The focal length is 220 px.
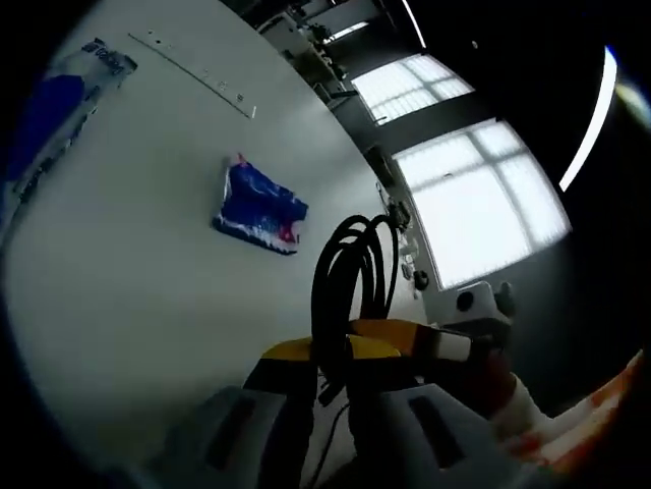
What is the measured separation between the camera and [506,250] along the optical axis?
63.88 inches

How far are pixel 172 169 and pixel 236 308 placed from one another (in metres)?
0.15

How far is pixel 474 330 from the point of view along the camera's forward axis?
0.17 metres

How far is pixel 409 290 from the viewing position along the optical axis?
1.07 m

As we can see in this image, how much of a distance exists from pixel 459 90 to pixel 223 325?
3.82m

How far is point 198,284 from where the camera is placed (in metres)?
0.16

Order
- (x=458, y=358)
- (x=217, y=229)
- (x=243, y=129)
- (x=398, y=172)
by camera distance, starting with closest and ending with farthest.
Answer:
1. (x=458, y=358)
2. (x=217, y=229)
3. (x=243, y=129)
4. (x=398, y=172)

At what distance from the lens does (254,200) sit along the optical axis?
9.11 inches

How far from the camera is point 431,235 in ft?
6.92

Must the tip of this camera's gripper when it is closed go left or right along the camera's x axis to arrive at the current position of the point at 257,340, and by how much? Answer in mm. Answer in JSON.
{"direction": "left", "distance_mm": 71}

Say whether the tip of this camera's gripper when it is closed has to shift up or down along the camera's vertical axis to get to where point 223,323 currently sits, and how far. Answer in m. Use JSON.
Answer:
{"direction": "down", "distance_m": 0.021}

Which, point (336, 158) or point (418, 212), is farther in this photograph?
point (418, 212)

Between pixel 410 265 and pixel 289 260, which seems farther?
pixel 410 265

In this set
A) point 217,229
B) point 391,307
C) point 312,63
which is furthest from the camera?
point 312,63

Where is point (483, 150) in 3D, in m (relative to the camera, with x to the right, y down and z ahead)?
(1.846, -1.118, 1.958)

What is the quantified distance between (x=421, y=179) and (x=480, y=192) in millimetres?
726

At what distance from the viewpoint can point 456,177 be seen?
2091 millimetres

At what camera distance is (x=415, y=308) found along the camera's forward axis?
1.08 m

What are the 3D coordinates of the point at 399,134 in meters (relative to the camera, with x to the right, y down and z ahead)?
(0.903, -1.438, 2.533)

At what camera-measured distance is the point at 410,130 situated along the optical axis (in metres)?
2.47

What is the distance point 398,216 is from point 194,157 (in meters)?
1.35

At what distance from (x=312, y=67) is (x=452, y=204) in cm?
308.1

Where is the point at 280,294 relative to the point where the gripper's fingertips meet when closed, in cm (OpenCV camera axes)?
(-5.9, 1.2, 12.0)

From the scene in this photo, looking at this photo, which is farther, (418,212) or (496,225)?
(418,212)

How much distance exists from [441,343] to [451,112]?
3.21 meters

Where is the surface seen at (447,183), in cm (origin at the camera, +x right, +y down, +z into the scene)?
(130.9, -66.3, 213.5)

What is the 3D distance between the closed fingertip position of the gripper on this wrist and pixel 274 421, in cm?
8.1
